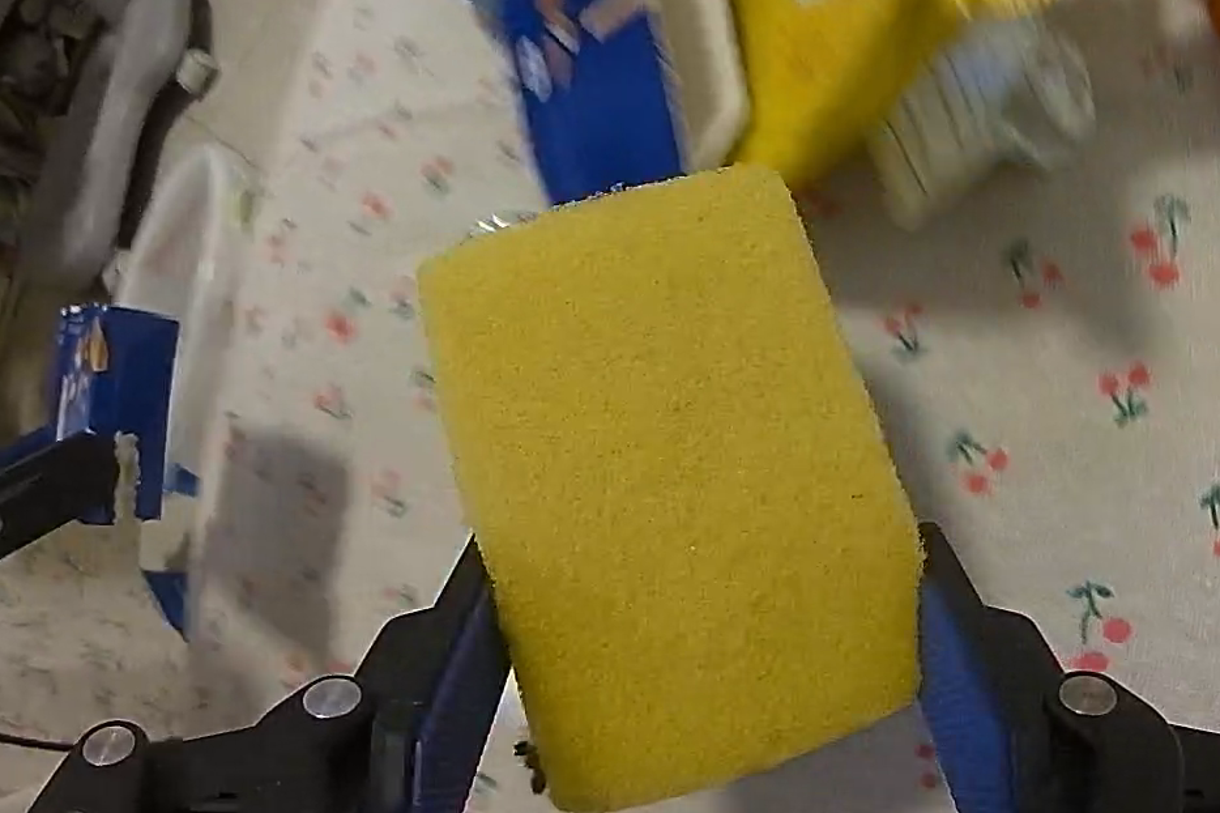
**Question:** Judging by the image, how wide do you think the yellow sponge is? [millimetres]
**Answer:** 57 millimeters

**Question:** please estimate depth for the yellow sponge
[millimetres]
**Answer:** 104 millimeters

